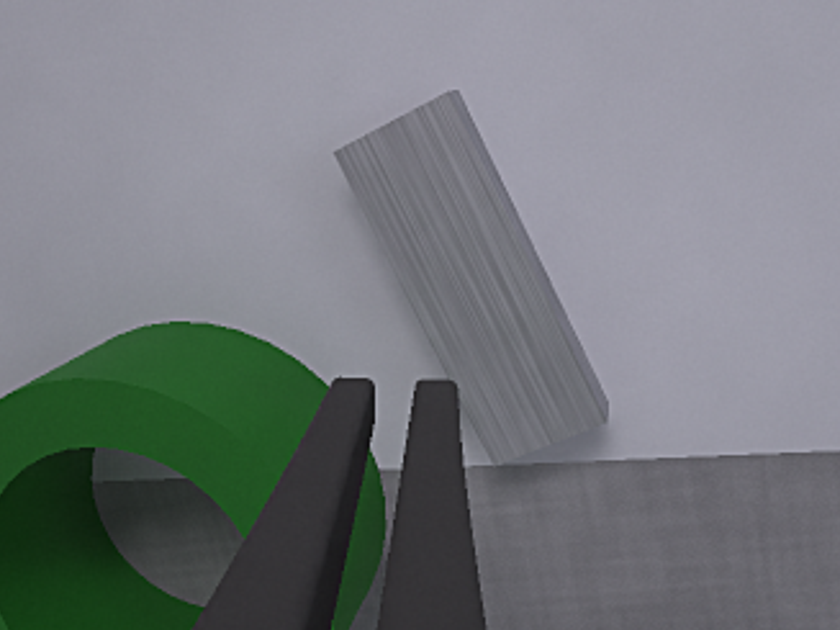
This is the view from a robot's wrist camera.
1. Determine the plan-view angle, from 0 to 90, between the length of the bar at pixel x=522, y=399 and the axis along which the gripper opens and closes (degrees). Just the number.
62
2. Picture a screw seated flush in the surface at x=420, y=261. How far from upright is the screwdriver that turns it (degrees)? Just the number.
0
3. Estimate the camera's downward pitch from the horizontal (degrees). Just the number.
69
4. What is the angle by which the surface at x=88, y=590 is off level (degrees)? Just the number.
90
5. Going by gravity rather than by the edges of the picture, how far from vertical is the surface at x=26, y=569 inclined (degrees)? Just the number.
0
